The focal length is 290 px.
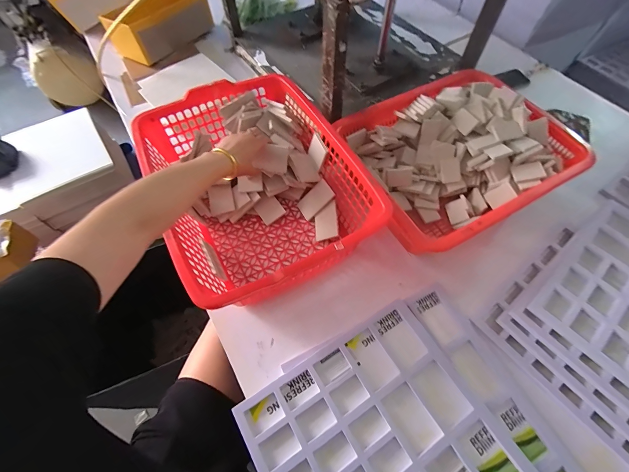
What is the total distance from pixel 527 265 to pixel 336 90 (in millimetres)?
542

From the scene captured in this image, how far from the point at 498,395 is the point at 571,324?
0.18 metres

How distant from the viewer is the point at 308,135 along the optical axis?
0.67 metres

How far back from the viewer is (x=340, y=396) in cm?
48.4

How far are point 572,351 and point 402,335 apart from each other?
0.29 m

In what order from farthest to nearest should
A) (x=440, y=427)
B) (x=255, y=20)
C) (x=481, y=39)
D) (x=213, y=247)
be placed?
(x=255, y=20)
(x=481, y=39)
(x=213, y=247)
(x=440, y=427)

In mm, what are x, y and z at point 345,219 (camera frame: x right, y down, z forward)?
(67, -37, 649)

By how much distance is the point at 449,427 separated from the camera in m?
0.46

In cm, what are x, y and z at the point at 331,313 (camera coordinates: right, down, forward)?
(3.3, 15.1, 57.4)

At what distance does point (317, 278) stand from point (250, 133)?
0.32 m

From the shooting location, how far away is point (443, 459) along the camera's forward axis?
0.44m

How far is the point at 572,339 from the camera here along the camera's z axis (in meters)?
0.51

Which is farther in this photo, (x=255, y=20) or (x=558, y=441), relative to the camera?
(x=255, y=20)

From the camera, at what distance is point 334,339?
52.7 centimetres

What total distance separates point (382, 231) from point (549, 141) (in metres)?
0.41

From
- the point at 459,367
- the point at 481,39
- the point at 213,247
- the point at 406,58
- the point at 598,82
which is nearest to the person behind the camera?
the point at 459,367

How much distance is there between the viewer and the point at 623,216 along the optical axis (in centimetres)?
60.8

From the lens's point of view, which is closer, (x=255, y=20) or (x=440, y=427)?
(x=440, y=427)

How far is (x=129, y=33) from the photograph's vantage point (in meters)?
0.84

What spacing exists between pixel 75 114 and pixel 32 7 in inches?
24.39

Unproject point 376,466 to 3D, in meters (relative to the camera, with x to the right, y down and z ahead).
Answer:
(0.092, 0.344, 0.438)

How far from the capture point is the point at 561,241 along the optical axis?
636 mm

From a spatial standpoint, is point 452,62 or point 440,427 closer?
point 440,427
